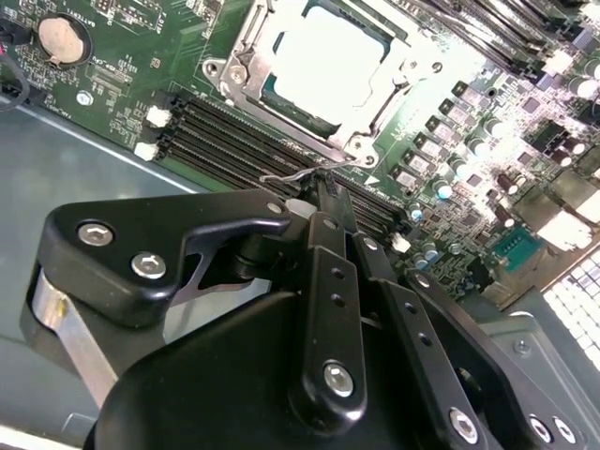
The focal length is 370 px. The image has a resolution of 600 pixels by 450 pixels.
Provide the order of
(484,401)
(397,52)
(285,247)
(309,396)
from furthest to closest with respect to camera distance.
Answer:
(397,52) > (285,247) > (484,401) > (309,396)

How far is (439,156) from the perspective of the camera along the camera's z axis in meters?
0.204

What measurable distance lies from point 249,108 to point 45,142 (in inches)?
4.00

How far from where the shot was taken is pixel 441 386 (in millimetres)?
73

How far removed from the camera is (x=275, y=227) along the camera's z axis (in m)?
0.110

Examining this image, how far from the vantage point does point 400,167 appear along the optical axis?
207mm

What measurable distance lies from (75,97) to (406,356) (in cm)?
20.3

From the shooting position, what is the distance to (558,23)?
0.529 ft

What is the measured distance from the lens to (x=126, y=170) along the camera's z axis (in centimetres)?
19.7

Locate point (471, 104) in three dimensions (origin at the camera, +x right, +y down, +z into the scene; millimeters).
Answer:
(85, -58, 183)

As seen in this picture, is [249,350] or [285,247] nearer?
[249,350]

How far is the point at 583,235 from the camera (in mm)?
193

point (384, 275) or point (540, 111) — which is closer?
point (384, 275)

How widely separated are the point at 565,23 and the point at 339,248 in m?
0.146

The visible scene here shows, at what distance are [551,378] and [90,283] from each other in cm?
19.5

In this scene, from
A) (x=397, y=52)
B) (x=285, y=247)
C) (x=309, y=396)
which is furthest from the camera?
(x=397, y=52)

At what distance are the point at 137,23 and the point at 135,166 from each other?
0.071 m

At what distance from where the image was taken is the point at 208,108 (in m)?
0.190

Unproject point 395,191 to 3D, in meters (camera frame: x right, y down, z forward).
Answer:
(0.056, -0.018, 0.217)

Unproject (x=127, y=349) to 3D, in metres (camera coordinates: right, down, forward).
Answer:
(-0.032, 0.024, 0.069)

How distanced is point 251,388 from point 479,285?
203 millimetres

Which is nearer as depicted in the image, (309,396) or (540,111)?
(309,396)

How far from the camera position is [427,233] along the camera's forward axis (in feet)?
0.760
